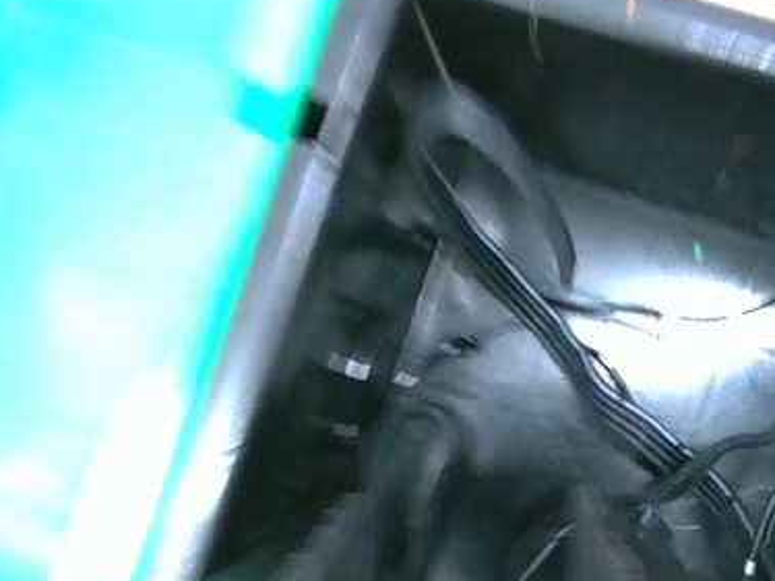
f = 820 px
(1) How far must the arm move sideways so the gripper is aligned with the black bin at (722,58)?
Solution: right: 3.8 cm
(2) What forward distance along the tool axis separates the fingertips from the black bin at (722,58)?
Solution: 3.1 cm
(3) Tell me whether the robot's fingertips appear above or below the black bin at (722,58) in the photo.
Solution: below
